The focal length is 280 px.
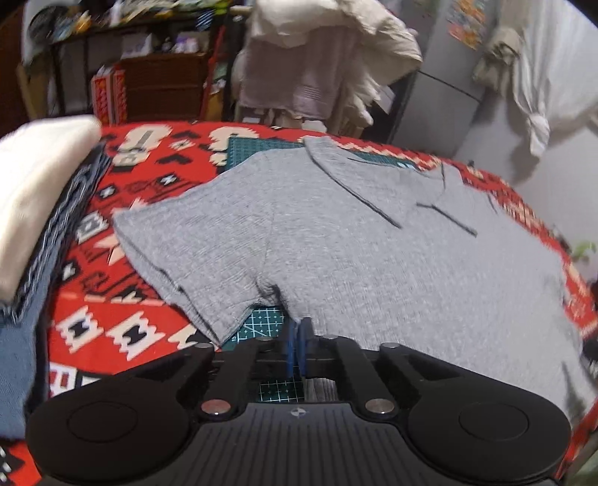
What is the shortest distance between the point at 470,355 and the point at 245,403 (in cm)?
19.6

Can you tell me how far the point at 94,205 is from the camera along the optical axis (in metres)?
0.22

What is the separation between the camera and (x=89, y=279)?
0.17 meters

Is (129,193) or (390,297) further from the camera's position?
(129,193)

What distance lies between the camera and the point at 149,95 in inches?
47.92

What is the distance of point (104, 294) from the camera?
16.1cm

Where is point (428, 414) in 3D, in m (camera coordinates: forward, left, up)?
(0.053, -0.031, -0.037)

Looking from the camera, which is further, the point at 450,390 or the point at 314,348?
the point at 314,348

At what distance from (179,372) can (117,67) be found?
1.90m

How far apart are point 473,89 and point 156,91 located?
73.49 inches

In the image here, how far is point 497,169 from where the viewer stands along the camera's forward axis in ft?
4.27

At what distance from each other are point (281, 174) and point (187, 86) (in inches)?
55.11

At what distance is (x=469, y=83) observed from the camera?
3.807 feet

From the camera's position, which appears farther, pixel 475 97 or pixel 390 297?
pixel 475 97

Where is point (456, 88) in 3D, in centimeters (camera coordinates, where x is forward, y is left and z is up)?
(119.8, -92.4, 100.3)

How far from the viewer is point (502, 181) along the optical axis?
0.53 m

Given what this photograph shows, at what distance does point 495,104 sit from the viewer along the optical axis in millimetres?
1200

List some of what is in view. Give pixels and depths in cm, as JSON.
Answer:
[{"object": "grey ribbed polo shirt", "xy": [373, 243], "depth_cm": 25.0}, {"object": "green cutting mat", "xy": [262, 323], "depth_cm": 17.5}]
